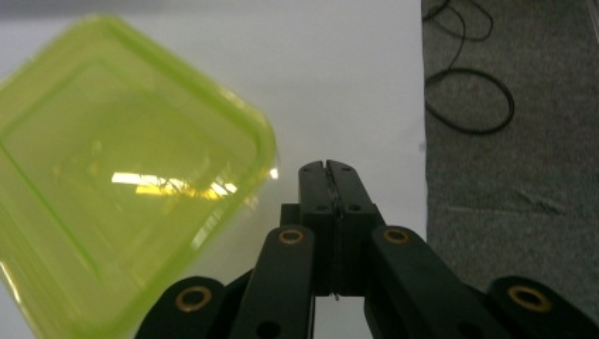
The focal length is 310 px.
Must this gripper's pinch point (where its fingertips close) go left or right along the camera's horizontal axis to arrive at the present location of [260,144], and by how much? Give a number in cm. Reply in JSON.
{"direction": "left", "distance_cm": 3.2}

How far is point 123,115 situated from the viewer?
0.205 metres

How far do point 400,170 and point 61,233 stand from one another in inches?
7.90

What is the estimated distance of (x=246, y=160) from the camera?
18.2cm

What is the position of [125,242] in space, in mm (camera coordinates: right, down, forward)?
(-98, 41, 172)

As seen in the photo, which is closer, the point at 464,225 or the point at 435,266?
the point at 435,266

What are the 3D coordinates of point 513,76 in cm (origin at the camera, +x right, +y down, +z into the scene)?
(59.2, -25.5, 84.1)

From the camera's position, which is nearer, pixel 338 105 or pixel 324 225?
pixel 324 225

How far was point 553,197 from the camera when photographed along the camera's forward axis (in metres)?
0.714

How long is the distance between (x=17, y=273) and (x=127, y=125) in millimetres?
105

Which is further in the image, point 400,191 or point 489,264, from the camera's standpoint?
point 489,264

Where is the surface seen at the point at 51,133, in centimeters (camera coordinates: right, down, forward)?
(-16.9, -2.4, 20.8)

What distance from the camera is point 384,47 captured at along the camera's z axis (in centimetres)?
20.2

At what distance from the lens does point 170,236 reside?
0.170 metres

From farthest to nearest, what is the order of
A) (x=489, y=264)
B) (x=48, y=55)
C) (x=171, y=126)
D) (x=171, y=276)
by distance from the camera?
1. (x=489, y=264)
2. (x=48, y=55)
3. (x=171, y=126)
4. (x=171, y=276)

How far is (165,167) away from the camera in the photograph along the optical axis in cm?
18.6

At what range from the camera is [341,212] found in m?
0.080

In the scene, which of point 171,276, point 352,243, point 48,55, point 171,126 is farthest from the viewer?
point 48,55

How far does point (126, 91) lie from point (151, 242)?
4.40 inches

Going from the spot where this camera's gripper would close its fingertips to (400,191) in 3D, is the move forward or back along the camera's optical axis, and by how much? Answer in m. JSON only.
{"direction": "forward", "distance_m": 0.052}

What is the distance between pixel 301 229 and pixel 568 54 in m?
1.128

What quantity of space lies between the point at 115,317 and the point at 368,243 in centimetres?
15.1

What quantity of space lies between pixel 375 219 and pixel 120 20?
0.879 feet

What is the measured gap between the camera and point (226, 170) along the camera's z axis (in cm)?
18.1

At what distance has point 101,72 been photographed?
224mm

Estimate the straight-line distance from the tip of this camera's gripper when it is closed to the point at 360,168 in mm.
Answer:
65

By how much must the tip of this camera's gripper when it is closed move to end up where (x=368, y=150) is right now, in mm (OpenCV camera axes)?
(31, -17, 63)
